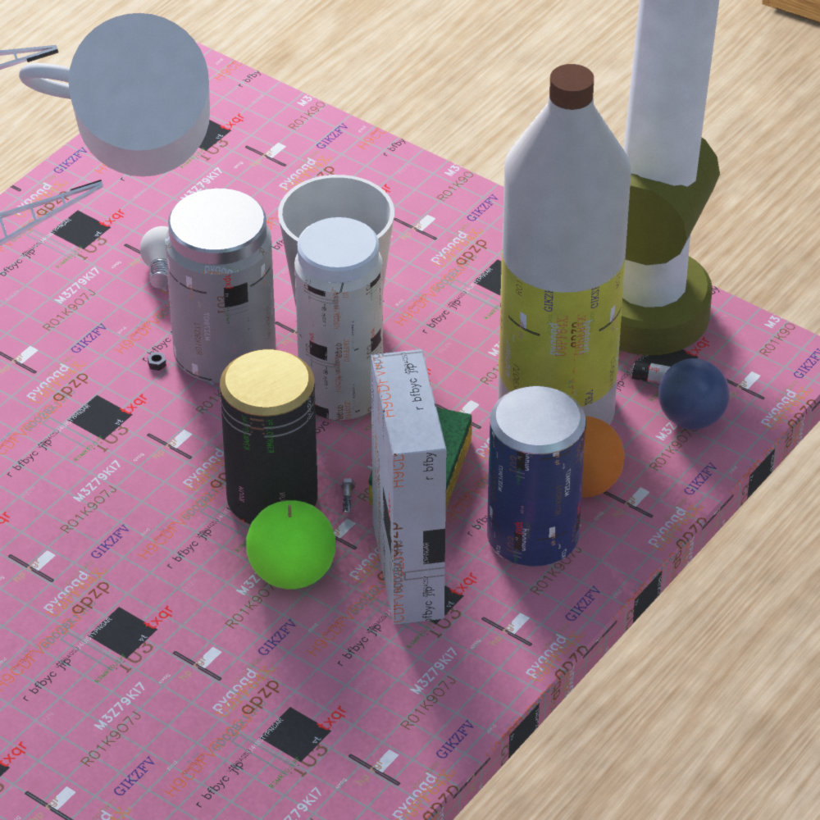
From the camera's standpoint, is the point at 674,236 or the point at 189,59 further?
the point at 674,236

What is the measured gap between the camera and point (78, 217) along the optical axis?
2.387 m

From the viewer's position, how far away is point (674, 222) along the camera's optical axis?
85.66 inches

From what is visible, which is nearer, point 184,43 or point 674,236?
point 184,43

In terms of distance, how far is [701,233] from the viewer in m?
3.673

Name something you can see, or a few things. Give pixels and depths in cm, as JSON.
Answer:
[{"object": "jar", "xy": [219, 280], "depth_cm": 217.0}, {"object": "box", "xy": [408, 485], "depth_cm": 198.1}]

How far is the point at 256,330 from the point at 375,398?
0.701 feet

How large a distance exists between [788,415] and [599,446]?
17.7 centimetres

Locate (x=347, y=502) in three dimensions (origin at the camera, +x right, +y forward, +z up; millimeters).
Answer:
(-45, 2152, -67)

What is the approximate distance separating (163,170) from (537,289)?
28.1 centimetres

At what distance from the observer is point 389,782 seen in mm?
1977

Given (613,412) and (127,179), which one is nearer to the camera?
(613,412)

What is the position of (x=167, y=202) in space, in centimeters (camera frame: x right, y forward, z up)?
(-19.5, 240.1, 16.7)

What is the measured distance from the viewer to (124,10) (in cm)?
399.9

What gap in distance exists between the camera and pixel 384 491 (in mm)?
2036

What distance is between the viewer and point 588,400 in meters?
2.174

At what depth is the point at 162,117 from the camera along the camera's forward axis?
6.339ft

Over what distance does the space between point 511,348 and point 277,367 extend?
18.1 centimetres
